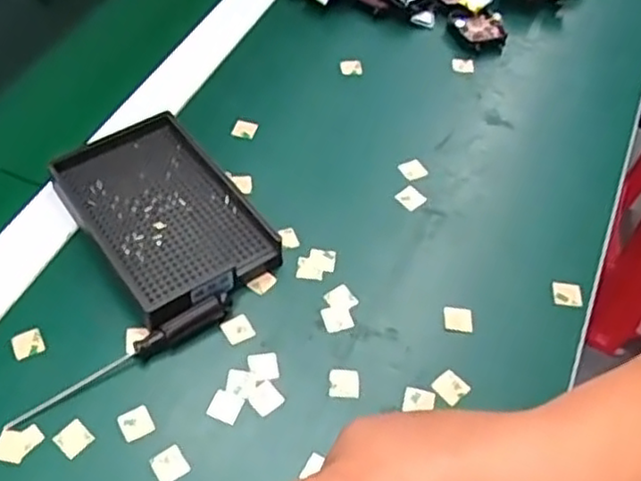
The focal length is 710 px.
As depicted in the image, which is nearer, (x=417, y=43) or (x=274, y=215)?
(x=274, y=215)

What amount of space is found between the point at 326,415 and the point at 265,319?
0.216 feet

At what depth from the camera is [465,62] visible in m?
0.556

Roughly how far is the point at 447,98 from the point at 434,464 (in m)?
0.344

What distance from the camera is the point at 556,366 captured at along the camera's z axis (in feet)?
1.311

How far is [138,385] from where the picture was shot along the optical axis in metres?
0.375

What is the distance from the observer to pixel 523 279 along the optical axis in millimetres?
434

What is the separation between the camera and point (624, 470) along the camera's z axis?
0.857 feet

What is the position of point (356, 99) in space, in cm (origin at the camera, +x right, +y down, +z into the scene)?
(2.6, -10.5, 53.2)

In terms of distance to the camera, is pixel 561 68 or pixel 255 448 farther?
pixel 561 68

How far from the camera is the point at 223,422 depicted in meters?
0.364

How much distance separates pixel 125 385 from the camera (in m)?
0.373

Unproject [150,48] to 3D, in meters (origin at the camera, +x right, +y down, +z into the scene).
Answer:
(-0.340, -0.383, 1.394)

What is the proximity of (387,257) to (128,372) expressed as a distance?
0.546 feet

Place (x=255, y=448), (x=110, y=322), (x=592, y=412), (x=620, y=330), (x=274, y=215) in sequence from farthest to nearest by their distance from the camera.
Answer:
(x=620, y=330) > (x=274, y=215) > (x=110, y=322) > (x=255, y=448) > (x=592, y=412)

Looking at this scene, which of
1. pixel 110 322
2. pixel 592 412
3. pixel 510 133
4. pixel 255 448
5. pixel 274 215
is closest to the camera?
pixel 592 412

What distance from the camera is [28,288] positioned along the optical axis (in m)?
0.405

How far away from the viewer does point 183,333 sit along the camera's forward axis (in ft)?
1.285

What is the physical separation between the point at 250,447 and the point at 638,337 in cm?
99.7

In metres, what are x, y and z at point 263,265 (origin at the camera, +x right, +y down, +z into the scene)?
(-0.034, 0.015, 0.424)

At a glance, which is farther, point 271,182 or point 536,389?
point 271,182

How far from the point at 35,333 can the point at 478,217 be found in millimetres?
277

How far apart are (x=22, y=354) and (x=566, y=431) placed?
0.275 m
